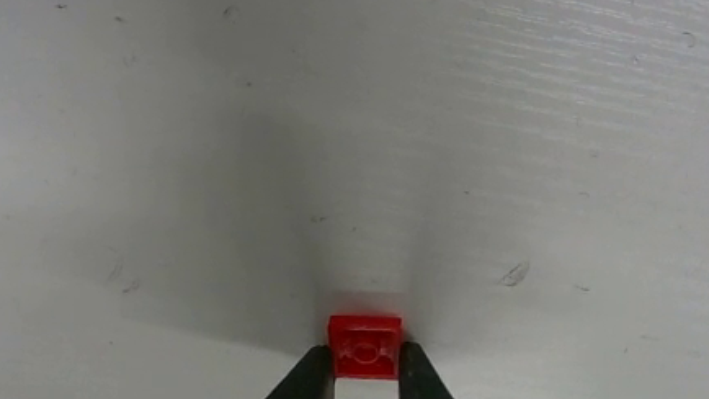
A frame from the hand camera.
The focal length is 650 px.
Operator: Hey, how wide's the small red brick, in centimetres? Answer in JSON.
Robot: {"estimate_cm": 1.6}
